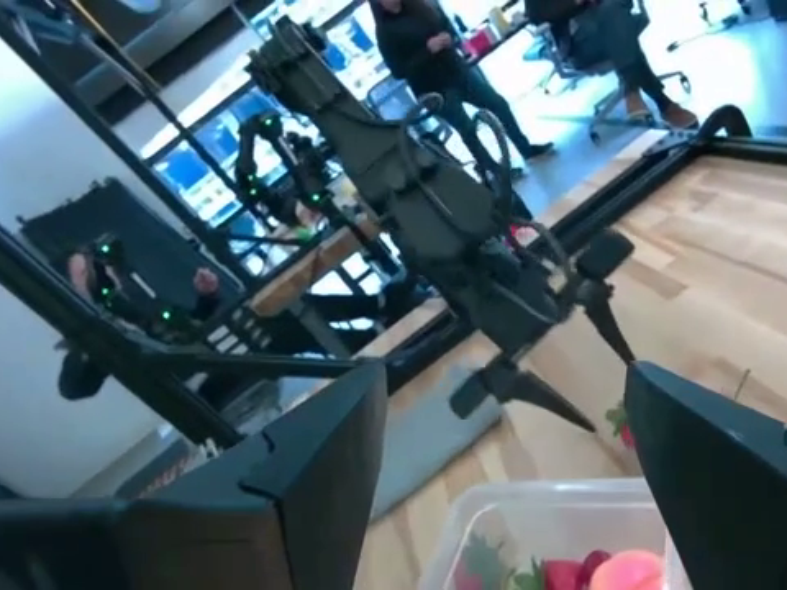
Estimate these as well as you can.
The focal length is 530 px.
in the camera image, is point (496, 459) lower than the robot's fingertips Yes.
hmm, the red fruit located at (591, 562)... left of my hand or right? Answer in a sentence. In the photo, the red fruit located at (591, 562) is found to the right of the gripper.
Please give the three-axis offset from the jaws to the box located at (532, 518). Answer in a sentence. The fingertips will meet the box after a gripper-frame move of 3.2 centimetres right, 21.8 centimetres down and 19.2 centimetres forward.
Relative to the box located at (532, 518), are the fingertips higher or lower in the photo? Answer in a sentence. In the photo, the fingertips appear higher than the box located at (532, 518).
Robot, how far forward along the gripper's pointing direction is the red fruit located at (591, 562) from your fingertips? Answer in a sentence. Counting only the direction the gripper points, the red fruit located at (591, 562) is ahead of the jaw tips by 16.3 centimetres.
